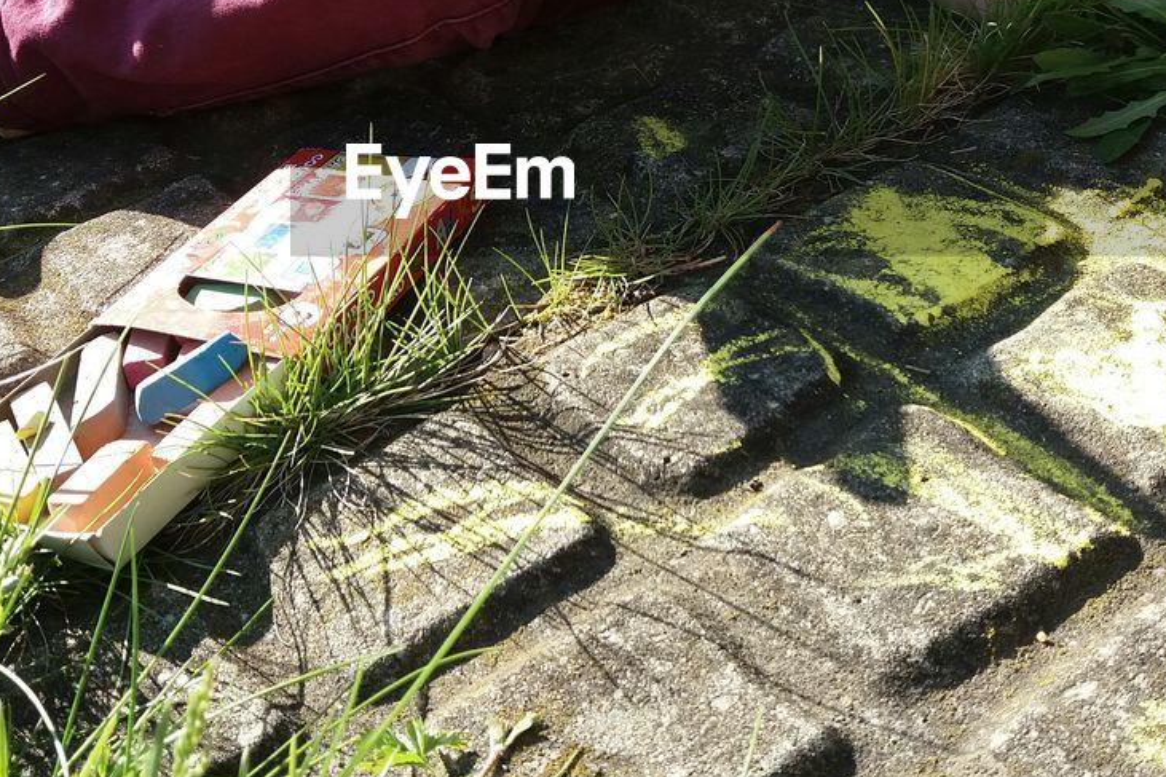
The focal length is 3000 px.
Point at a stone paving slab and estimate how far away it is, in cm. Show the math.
Position in the image: (900, 564)
Edge pixels: (678, 587), (1128, 535)
Apparent size = √((1128 − 678)² + (587 − 535)²) = 453 px
True size ≈ 12.8 cm
Depth = focal length × true size / apparent size = 3000 × 12.8 / 453 = 84.8 cm
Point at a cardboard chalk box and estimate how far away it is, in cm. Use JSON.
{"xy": [190, 354], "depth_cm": 93.5}
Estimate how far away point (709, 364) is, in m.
0.933
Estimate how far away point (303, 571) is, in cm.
87.3
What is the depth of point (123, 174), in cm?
108.1
